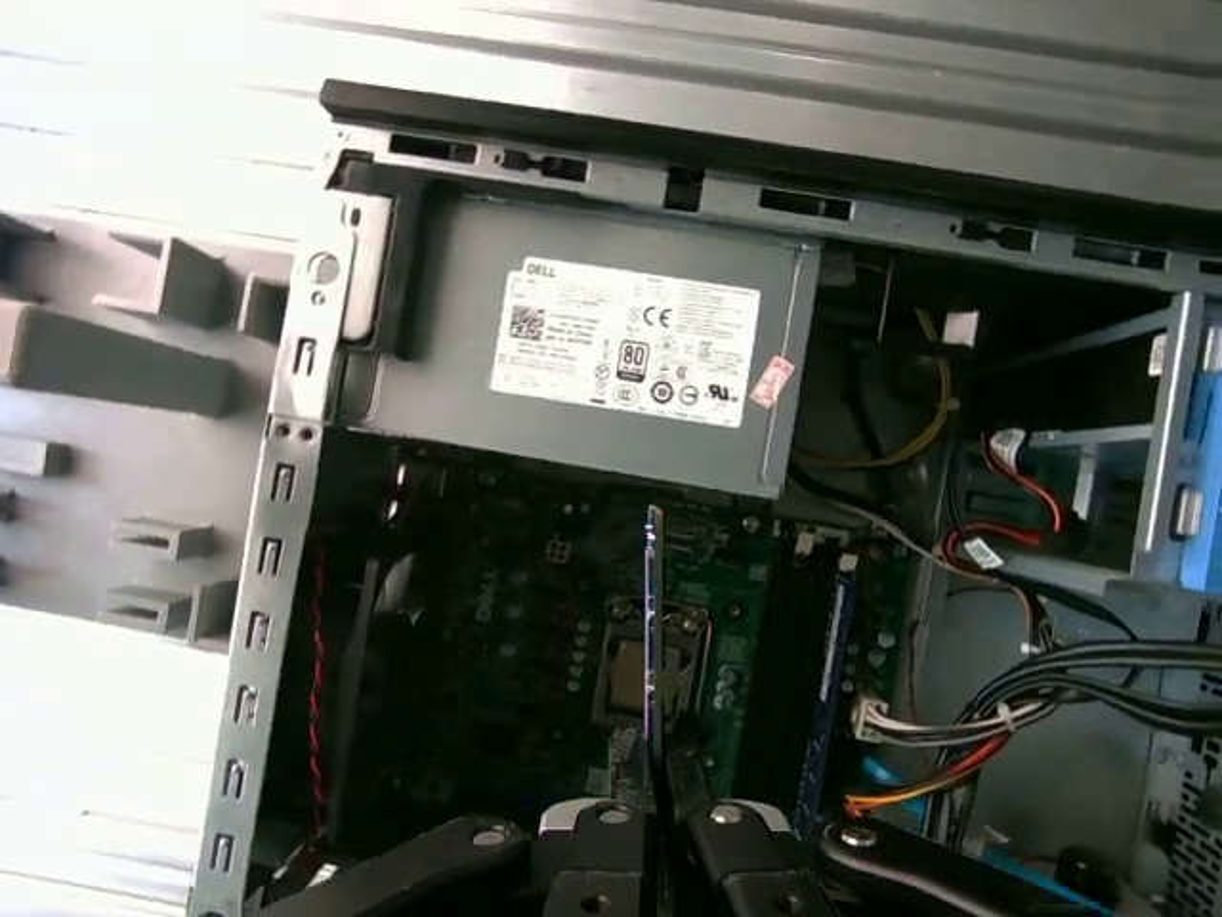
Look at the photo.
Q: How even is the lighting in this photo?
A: It is uneven, with the left side washed out by bright light and much of the middle in deep shadow.
Q: In the real world, how wide is the power supply at (590, 344), in cm? No need to be exact. Just the number.
A: 8
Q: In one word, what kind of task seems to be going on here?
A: Assembly
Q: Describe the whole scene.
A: An open desktop computer case lies on a pale, ridged surface, with a labelled Dell power supply at the top and a green motherboard below it. A black gripper reaches in from the bottom edge, holding a thin flat piece seen edge-on over the board. Bundles of cables and a blue part are on the right, and a grey plastic panel is on the left.
